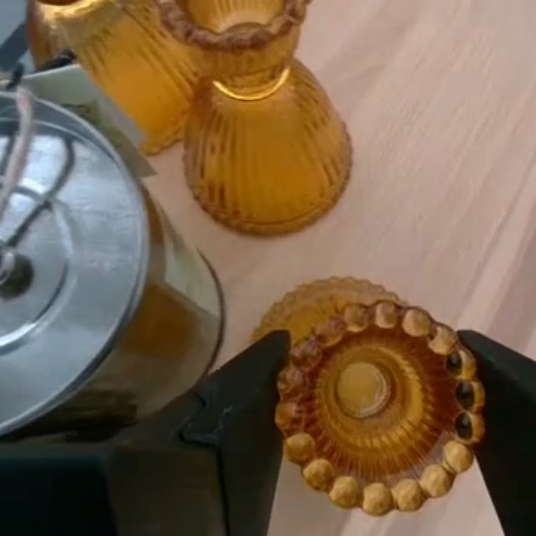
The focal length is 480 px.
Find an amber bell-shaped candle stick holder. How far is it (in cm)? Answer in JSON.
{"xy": [265, 134], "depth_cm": 16.1}
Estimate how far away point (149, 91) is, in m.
0.179
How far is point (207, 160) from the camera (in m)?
0.172
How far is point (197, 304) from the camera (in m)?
0.145
